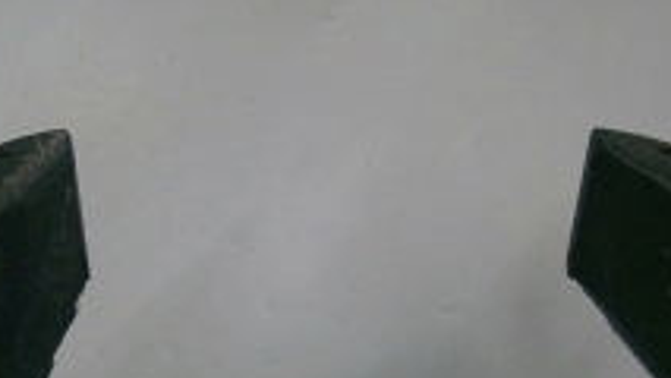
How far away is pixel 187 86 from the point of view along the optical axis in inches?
7.99

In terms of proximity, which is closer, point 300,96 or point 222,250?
point 222,250

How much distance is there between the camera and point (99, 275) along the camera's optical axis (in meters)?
0.160

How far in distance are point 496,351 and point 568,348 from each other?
0.013 m

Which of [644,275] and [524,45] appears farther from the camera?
[524,45]

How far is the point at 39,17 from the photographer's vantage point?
246 mm

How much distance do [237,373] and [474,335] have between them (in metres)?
0.048

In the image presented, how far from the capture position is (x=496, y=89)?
17.9cm

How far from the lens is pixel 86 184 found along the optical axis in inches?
7.17

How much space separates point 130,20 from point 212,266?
11.5cm

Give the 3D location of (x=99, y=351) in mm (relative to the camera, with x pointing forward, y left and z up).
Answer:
(145, 52, -36)

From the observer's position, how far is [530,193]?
0.155m

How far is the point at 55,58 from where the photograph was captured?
226 mm

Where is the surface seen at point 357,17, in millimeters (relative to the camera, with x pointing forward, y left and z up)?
(211, -6, 52)

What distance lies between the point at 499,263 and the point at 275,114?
75 millimetres

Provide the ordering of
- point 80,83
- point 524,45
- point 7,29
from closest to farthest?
point 524,45, point 80,83, point 7,29

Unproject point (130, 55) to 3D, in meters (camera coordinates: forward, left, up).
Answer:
(0.219, 0.066, 0.043)

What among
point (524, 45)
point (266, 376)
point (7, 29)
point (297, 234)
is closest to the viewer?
point (266, 376)

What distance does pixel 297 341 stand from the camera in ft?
0.457

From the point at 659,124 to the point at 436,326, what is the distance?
0.240ft

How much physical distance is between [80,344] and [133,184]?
0.156ft

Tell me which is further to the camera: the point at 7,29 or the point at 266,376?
the point at 7,29

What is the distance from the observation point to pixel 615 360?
0.126m
